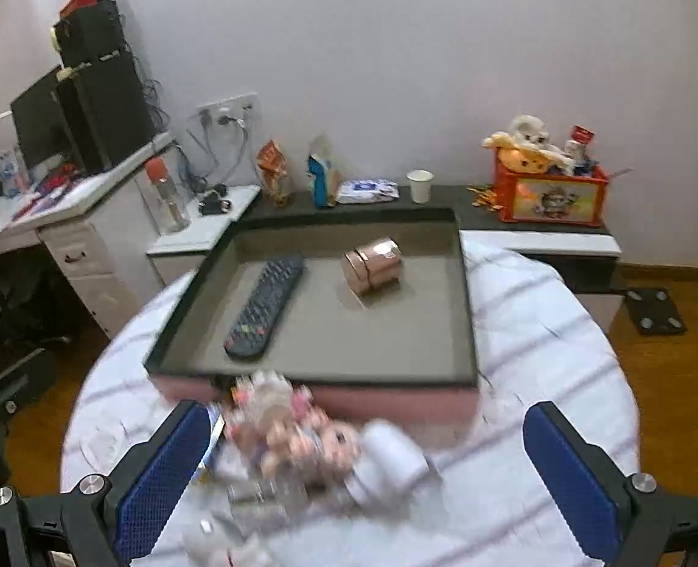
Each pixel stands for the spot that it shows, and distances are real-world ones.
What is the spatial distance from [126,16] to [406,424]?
5.098 feet

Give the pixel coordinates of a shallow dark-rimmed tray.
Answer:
(462,307)

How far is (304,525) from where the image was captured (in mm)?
227

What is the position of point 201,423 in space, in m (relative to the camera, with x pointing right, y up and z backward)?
(-0.045, -0.042, -0.102)

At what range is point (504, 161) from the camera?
0.93 metres

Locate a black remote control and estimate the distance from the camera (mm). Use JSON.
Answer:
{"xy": [266, 306], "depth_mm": 387}

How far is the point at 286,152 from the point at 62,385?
1.42 meters

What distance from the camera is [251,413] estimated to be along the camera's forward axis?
0.23 m

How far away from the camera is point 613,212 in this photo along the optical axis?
3.751 feet

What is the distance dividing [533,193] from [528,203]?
3.7 cm

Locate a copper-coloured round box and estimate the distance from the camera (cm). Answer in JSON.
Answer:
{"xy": [373, 264], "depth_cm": 36.9}

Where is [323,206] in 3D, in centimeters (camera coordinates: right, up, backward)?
(-8.4, 24.9, -120.0)

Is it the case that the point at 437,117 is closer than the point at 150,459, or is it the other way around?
the point at 150,459

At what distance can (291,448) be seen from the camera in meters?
0.21

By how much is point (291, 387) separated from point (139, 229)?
3.639ft

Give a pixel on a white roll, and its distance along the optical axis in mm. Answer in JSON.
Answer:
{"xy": [390, 462], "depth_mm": 215}

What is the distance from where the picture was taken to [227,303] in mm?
424

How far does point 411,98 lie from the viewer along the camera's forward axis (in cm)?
106.7

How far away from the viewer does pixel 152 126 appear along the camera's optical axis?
1148mm

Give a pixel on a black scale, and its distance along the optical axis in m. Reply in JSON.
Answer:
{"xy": [655, 310], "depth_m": 1.127}

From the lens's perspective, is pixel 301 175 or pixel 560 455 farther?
pixel 301 175

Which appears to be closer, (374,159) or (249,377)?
(249,377)
